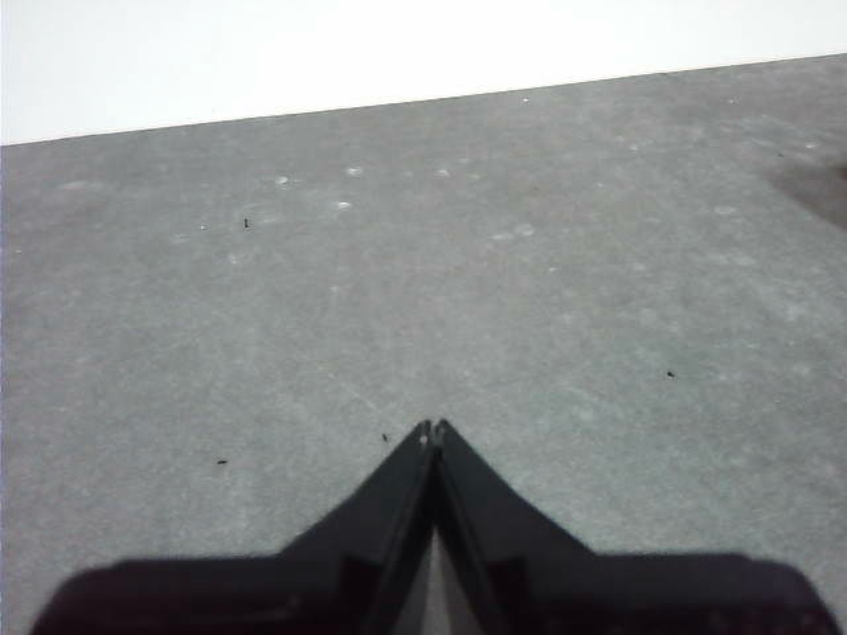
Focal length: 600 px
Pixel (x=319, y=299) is 0.000 m above the floor.
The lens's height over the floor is 0.205 m.
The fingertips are 0.106 m off the floor.
